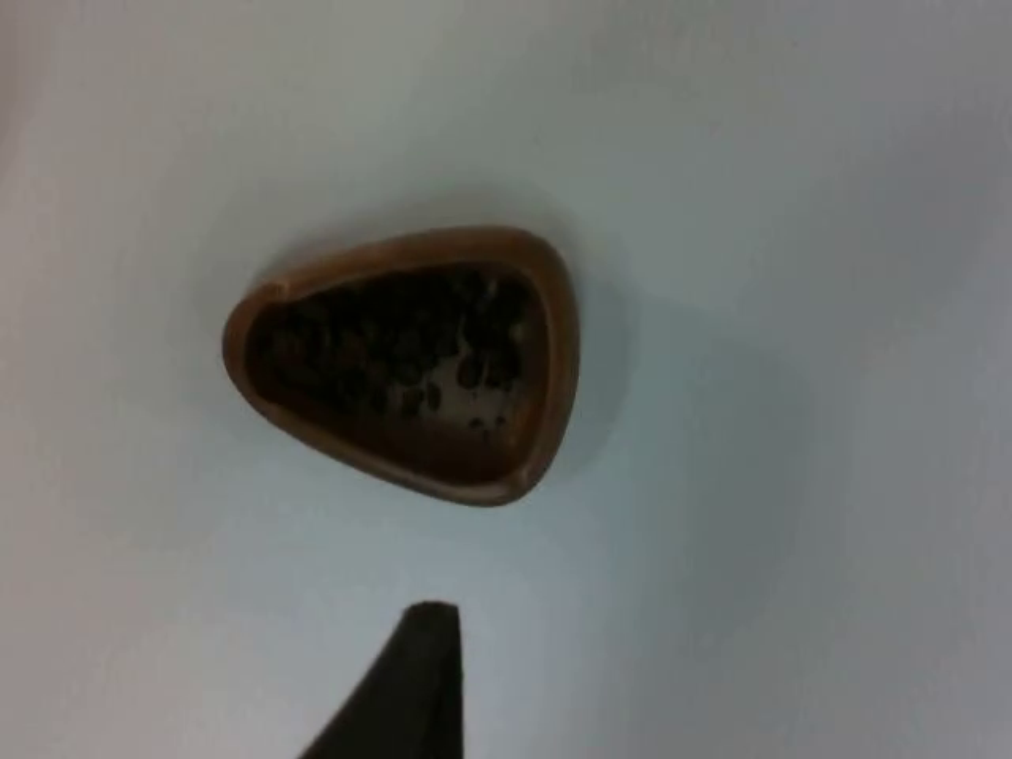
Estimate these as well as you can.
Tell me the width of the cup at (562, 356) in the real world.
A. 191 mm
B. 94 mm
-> B.
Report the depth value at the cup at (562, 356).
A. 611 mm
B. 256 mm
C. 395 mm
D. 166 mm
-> B.
